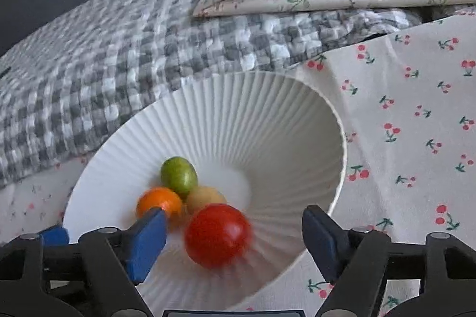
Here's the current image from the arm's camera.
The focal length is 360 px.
In the camera's frame, what displacement brings the green fruit at column 176, row 173 to where the red tomato at column 216, row 236 is? Give left/right, up/down and forward/back.
A. 0.033 m to the left; 0.028 m up; 0.067 m back
B. 0.033 m to the right; 0.028 m up; 0.067 m back
C. 0.033 m to the right; 0.028 m down; 0.067 m back
D. 0.033 m to the left; 0.028 m down; 0.067 m back
-> C. 0.033 m to the right; 0.028 m down; 0.067 m back
Does the red tomato at column 216, row 236 stay within the width that fits between gripper fingers opened to 0.018 m?
A. No
B. Yes
-> A. No
Hey, the place where the green fruit at column 176, row 173 is: how would the white ribbed bowl at column 259, row 136 have to move to get there, in the camera's left/right, up/down and forward/back?
A. 0.062 m to the right; 0.027 m up; 0.009 m back
B. 0.062 m to the right; 0.027 m down; 0.009 m back
C. 0.062 m to the left; 0.027 m up; 0.009 m back
D. 0.062 m to the left; 0.027 m down; 0.009 m back
-> D. 0.062 m to the left; 0.027 m down; 0.009 m back
